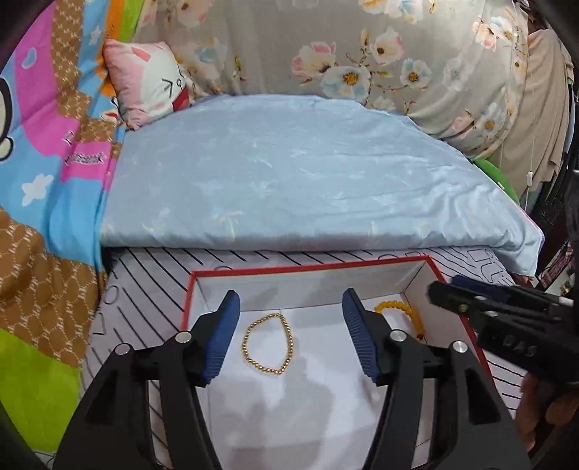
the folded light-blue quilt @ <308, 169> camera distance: 36.5 cm
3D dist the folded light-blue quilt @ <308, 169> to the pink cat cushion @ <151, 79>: 60.5 cm
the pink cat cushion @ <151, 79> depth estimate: 46.5 cm
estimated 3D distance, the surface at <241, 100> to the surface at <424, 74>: 83.7 cm
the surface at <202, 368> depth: 6.2 cm
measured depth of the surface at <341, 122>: 66.5 cm
